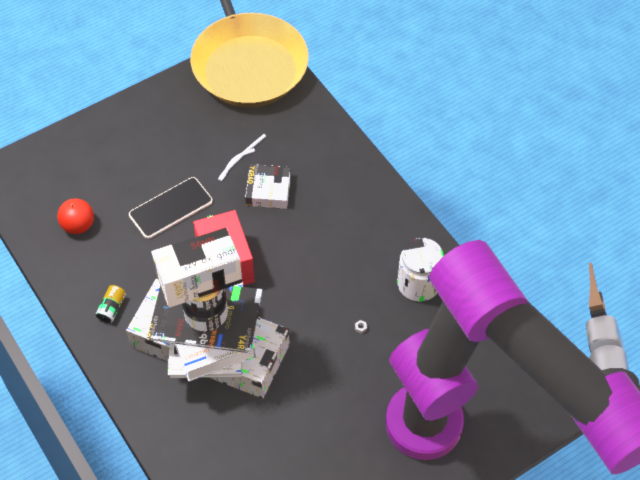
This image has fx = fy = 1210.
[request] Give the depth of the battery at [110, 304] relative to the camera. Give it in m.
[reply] 2.16 m.
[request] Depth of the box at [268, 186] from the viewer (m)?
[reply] 2.30 m.
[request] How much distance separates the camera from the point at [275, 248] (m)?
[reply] 2.26 m.
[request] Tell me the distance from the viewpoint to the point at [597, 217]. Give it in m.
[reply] 3.36 m.
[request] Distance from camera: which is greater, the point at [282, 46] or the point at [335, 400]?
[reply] The point at [282, 46].
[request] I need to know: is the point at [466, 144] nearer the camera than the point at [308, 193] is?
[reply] No.
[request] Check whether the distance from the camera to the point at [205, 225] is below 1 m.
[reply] No.
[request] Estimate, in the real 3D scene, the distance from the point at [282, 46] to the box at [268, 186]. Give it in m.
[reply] 0.38 m.
